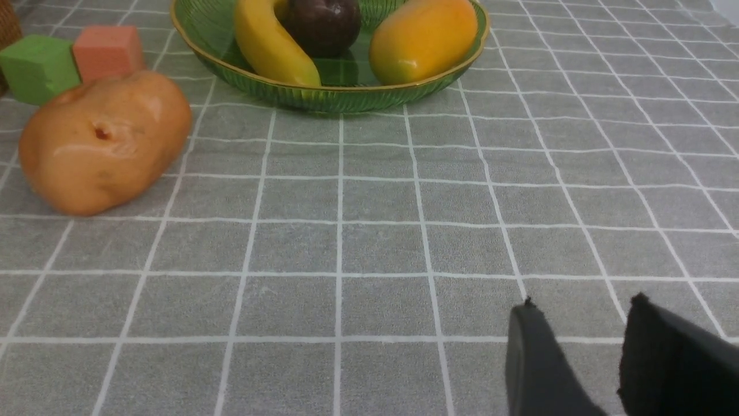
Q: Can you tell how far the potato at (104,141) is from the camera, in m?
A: 0.269 m.
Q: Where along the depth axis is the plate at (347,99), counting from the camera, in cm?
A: 36.1 cm.
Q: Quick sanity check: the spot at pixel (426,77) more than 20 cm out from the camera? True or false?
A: True.
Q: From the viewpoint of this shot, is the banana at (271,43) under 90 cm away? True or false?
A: True.
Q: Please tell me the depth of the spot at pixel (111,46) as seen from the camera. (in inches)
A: 14.4 in.
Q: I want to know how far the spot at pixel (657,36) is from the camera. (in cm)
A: 52.4 cm.
